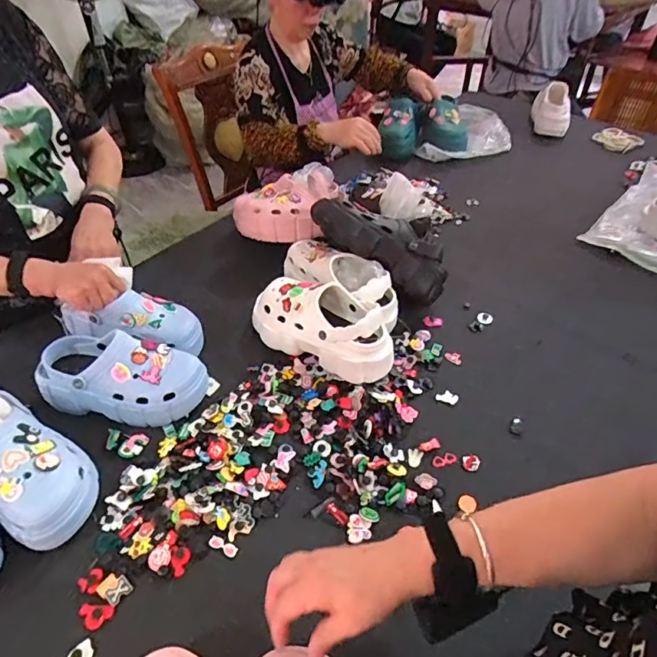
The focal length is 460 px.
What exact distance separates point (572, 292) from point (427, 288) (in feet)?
1.04

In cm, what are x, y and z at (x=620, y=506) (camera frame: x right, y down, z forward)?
(23.1, 14.0, 36.6)

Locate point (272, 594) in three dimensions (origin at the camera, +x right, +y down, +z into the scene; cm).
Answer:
(-5.2, 24.5, 42.8)

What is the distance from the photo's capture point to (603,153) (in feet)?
4.63

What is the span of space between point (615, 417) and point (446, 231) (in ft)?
1.72

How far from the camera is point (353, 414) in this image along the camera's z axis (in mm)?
702

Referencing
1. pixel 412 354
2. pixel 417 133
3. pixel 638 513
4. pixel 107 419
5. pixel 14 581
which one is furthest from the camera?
pixel 417 133

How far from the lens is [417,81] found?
4.301 ft

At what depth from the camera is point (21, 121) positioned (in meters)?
0.73

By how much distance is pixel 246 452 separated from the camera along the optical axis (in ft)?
2.16

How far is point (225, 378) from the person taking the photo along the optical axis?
2.480ft

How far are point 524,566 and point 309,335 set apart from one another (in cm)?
44.0

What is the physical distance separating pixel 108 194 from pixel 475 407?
2.428 ft

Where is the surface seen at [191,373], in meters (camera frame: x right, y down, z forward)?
(-0.208, 0.068, 0.703)

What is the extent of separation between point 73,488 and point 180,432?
0.506ft

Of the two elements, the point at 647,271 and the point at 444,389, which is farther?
the point at 647,271

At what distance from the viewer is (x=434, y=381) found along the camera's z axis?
75.1 centimetres

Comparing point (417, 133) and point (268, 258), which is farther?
point (417, 133)

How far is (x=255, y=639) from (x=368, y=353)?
1.264 feet

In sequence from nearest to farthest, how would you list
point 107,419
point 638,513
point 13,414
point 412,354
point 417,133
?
point 638,513
point 13,414
point 107,419
point 412,354
point 417,133

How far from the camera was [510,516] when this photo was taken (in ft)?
1.30

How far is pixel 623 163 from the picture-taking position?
4.473 feet

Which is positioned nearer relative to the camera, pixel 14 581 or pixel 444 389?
pixel 14 581
